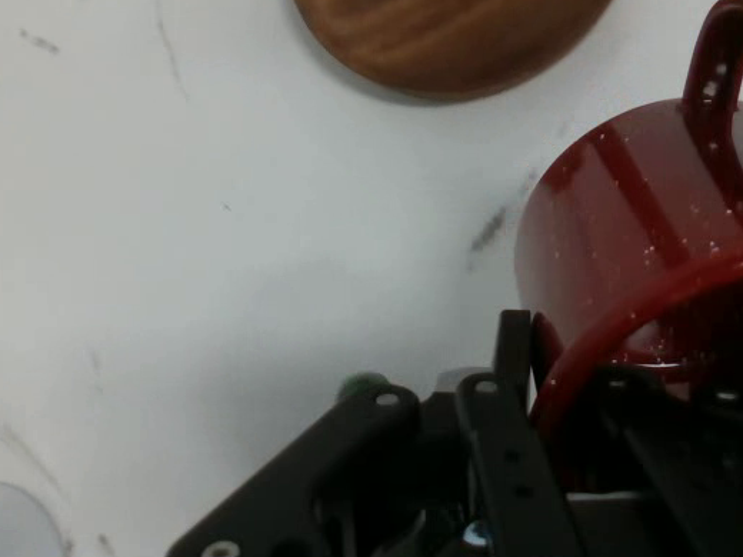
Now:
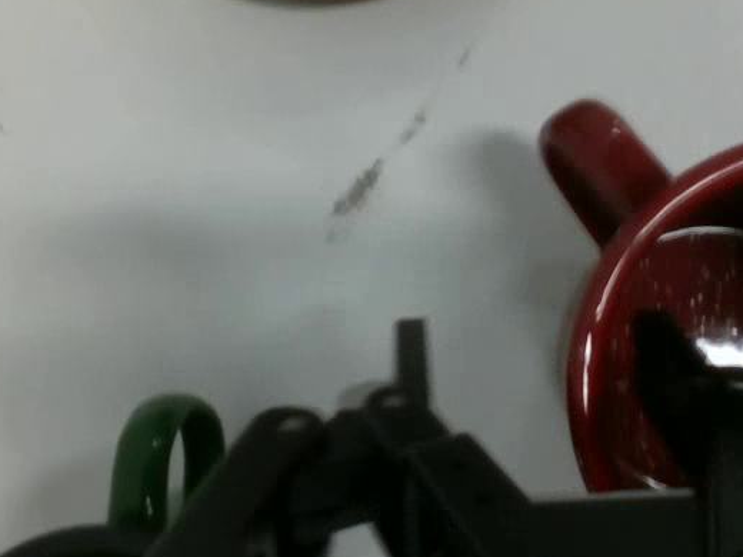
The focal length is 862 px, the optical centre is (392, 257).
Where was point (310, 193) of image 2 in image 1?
[453, 237]
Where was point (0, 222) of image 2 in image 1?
[230, 273]
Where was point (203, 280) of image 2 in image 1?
[377, 306]
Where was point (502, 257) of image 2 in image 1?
hidden
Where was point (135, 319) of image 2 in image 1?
[328, 337]
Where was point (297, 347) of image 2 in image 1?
[450, 351]
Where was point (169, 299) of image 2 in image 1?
[352, 321]
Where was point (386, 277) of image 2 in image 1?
[514, 295]
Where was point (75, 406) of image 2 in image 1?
[287, 404]
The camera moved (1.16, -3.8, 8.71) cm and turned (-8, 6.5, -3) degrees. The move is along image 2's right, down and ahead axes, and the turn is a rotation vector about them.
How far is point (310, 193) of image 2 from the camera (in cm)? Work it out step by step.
Same point in image 1: (453, 237)
Lens distortion: small
Corrected for the turn = (453, 237) rotated by (8, -6.5, 3) degrees = (359, 116)
Disparity in y = 116 - 193 = -77 px
Pixels from centre = 116 - 257 = -141 px
Depth = (focal length * move down - pixels from centre * move ahead) / disparity = (862 * (-3.8) - (-141) * 8.71) / (-77) = (-3275.6 - (-1228.11)) / (-77) = -2047.49 / (-77) = 26.6 cm
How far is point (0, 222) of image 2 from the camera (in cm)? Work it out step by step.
Same point in image 1: (230, 273)
Lens distortion: small
Corrected for the turn = (230, 273) rotated by (8, -6.5, 3) degrees = (127, 139)
Disparity in x = 127 - 0 = 127 px
Pixels from centre = 127 - 392 = -265 px
Depth = (focal length * move right - pixels from centre * move ahead) / disparity = (862 * 1.16 - (-265) * 8.71) / 127 = (999.92 - (-2308.15)) / 127 = 3308.07 / 127 = 26.0 cm
